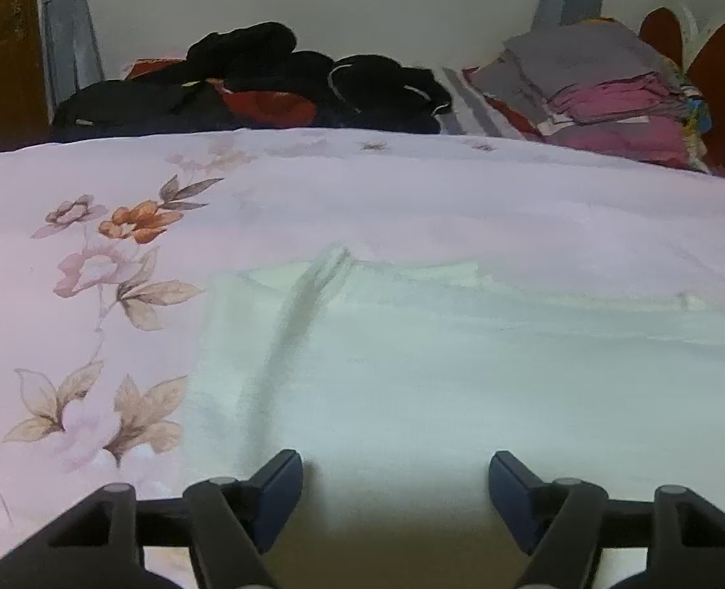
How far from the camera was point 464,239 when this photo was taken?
0.306 metres

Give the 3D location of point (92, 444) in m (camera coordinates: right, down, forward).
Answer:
(-0.122, 0.063, 0.183)

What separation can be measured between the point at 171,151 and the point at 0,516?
32.1 cm

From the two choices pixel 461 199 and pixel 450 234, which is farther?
pixel 461 199

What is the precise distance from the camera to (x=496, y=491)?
13.6 cm

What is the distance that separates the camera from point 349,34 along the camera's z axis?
1598mm

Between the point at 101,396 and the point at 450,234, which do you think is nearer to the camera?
the point at 101,396

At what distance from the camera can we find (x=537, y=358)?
232mm

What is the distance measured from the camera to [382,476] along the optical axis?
18.1 centimetres

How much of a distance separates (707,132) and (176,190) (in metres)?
1.536

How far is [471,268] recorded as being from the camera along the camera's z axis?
0.921 ft

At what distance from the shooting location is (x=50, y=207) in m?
0.317

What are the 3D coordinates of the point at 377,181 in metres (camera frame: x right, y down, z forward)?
(0.010, -0.085, 0.355)

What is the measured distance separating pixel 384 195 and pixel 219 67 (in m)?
1.083

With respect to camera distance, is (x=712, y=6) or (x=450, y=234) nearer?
(x=450, y=234)

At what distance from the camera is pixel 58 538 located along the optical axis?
0.069 meters

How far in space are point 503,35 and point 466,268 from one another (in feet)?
5.679

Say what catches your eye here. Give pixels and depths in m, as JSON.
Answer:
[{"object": "pink floral bedspread", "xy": [55, 270], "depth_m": 0.264}, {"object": "pale white garment", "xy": [505, 372], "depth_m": 0.225}]
